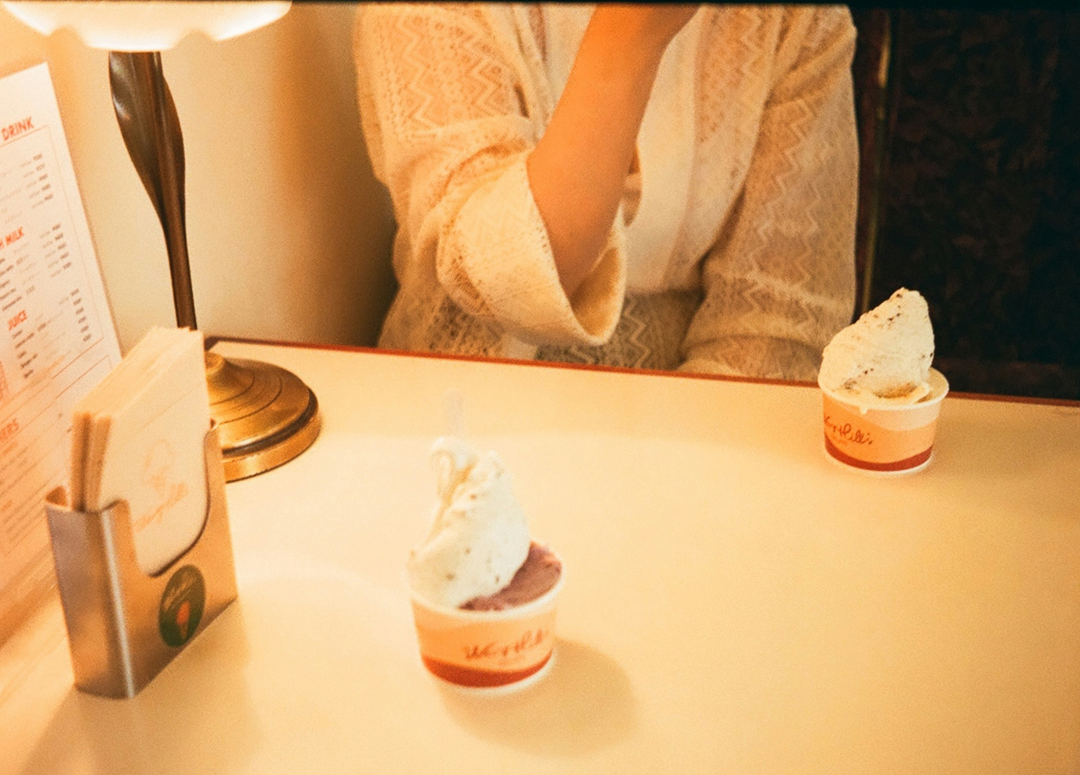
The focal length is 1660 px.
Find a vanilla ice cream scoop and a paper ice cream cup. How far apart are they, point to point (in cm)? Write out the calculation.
Vanilla ice cream scoop: pixel (470, 529), depth: about 85.0 cm
Paper ice cream cup: pixel (488, 642), depth: about 86.5 cm
Offset in the image plane: about 6.1 cm
Depth offset = 86.5 - 85.0 = 1.5 cm
Total distance = sqrt(offset in the image plane^2 + depth offset^2) = sqrt(6.1^2 + 1.5^2) = 6.3 cm
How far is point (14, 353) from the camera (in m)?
0.98
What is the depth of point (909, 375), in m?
1.04
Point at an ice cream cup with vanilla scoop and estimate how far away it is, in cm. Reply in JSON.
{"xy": [482, 579], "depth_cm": 86.0}
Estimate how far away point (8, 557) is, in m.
0.97
